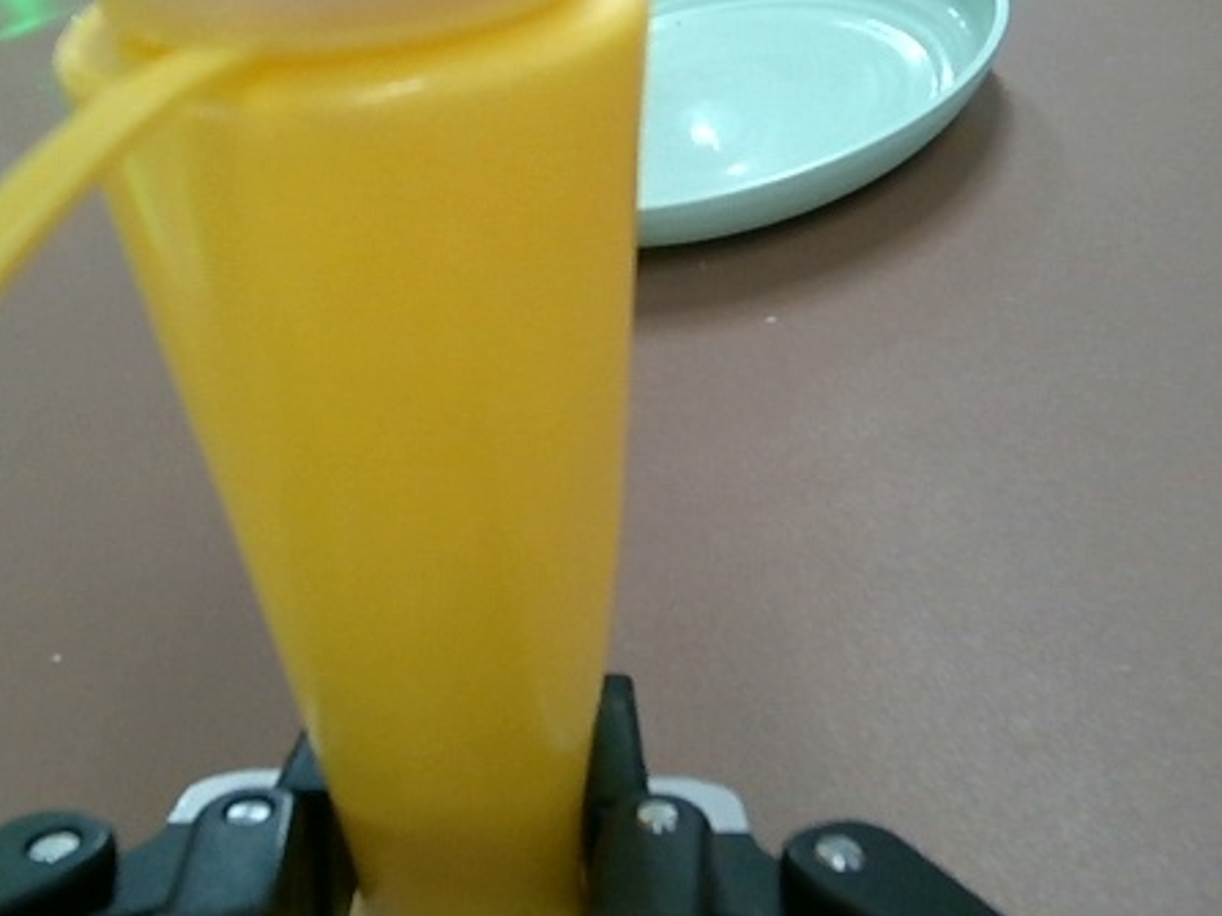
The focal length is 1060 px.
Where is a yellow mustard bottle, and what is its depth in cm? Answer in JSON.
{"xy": [375, 231], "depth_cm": 6.5}
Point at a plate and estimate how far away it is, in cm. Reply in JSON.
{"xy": [813, 47], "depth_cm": 36.2}
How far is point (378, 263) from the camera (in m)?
0.066
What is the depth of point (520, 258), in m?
0.070
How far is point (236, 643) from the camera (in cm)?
23.2
